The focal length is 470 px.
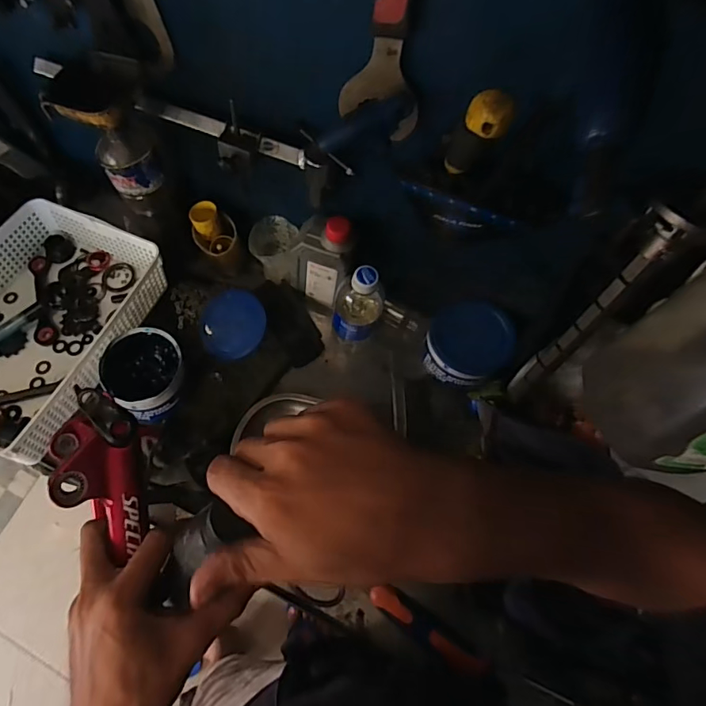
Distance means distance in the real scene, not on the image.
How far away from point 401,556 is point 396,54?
0.38 m

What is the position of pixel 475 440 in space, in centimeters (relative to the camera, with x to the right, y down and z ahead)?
(15.0, 11.0, 65.4)

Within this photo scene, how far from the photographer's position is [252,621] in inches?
48.41

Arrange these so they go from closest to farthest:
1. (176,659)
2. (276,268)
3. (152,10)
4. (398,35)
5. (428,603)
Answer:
(176,659), (398,35), (152,10), (428,603), (276,268)

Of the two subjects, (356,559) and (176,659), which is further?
(176,659)

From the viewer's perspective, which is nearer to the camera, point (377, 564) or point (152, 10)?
point (377, 564)

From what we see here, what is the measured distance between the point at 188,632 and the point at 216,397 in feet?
1.17

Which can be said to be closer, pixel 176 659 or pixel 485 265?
pixel 176 659

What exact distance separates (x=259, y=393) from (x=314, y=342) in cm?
11.0

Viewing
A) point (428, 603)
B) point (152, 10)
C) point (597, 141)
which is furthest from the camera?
point (428, 603)

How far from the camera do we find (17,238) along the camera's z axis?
631mm

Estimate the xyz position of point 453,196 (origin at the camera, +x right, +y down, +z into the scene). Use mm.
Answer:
(88, -145, 445)

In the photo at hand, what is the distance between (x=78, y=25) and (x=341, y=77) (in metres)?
0.30

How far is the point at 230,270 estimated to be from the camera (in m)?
0.68

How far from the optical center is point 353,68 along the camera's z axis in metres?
0.41

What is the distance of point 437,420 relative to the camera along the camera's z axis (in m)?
0.66

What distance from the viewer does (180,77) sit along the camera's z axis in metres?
0.48

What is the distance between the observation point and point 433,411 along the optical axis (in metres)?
0.66

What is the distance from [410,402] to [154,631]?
0.42 meters

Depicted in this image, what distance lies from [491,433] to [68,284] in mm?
633

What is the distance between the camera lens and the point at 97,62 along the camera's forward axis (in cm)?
45.6

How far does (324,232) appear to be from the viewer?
1.875 feet

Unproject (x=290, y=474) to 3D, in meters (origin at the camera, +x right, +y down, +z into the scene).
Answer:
(-0.033, 0.059, 0.235)
